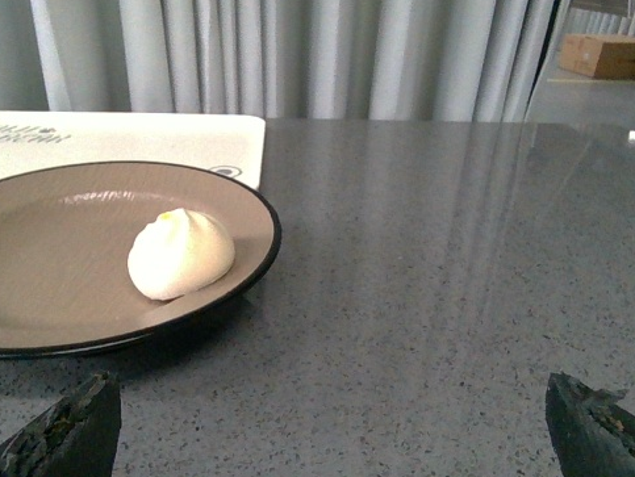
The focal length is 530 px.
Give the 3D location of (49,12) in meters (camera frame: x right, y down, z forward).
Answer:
(-0.330, -0.278, 0.635)

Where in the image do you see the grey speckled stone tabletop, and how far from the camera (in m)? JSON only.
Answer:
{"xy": [426, 330], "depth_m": 0.309}

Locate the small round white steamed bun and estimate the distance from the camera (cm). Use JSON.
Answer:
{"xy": [180, 252], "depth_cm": 25.3}

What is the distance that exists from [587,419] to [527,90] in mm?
741

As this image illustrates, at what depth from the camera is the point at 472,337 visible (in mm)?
306

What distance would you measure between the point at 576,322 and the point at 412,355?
0.371 ft

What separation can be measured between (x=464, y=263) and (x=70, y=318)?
265mm

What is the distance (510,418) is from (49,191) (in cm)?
32.4

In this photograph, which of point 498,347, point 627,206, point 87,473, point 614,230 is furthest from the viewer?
point 627,206

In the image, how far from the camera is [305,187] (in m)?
0.50

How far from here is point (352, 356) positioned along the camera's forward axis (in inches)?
11.12

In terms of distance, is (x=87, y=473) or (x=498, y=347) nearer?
(x=87, y=473)

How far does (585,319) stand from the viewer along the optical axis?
329 mm

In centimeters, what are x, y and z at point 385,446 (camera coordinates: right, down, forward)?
(3.0, 9.2, 22.8)

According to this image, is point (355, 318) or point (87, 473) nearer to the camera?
point (87, 473)

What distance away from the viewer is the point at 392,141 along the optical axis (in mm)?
649

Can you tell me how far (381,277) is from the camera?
361 mm

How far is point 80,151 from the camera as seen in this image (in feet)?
1.81

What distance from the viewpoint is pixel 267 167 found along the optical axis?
54.6cm
